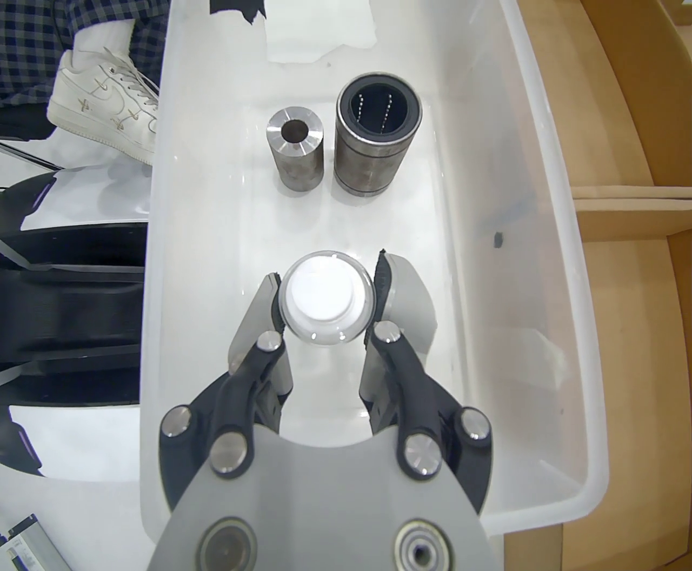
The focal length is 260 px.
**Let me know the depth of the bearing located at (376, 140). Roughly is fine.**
15 cm.

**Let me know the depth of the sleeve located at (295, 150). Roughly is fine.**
17 cm.

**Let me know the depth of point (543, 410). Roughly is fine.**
13 cm.

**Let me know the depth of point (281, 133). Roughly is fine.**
17 cm.

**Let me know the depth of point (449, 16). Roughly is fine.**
16 cm.

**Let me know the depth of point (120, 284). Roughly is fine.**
51 cm.

